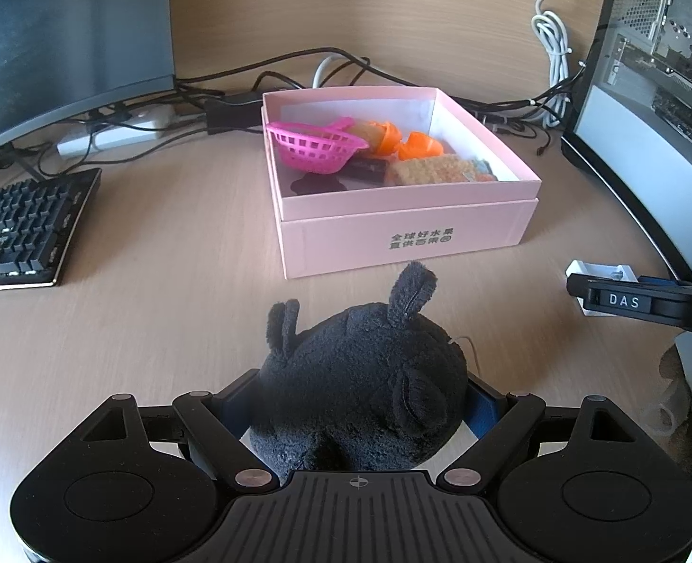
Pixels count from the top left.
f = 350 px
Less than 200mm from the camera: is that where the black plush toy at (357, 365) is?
yes
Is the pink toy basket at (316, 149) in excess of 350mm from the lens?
no
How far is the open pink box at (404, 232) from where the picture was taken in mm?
roughly 242mm
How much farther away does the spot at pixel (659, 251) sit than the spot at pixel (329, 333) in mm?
roughly 158mm
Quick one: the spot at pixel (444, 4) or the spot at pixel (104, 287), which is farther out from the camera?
the spot at pixel (444, 4)
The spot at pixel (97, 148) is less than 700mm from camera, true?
yes
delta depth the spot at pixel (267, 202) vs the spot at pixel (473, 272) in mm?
roughly 46mm
